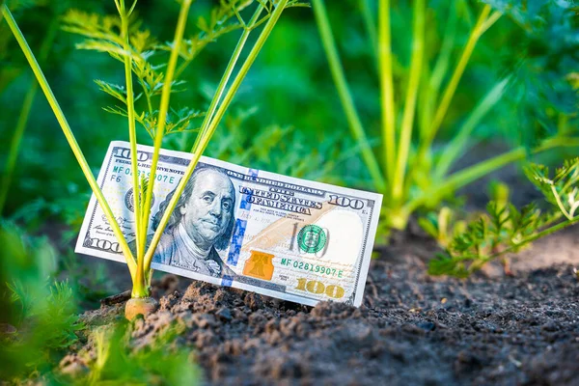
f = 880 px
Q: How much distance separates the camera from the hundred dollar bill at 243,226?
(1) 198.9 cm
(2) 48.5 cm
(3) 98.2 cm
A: 2
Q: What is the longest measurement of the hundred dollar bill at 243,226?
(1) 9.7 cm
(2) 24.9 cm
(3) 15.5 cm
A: 3
